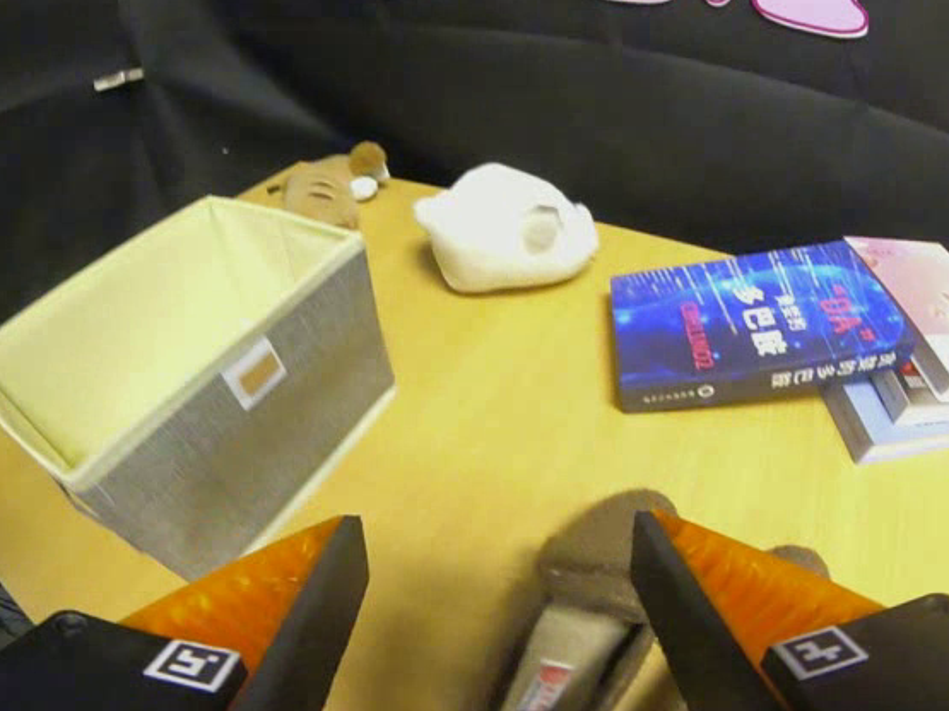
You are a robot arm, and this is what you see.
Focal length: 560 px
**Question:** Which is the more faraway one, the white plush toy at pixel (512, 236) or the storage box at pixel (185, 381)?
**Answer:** the white plush toy

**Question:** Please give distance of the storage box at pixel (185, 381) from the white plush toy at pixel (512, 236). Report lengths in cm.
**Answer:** 35.4 centimeters

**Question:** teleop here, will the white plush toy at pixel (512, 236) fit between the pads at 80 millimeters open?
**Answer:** no

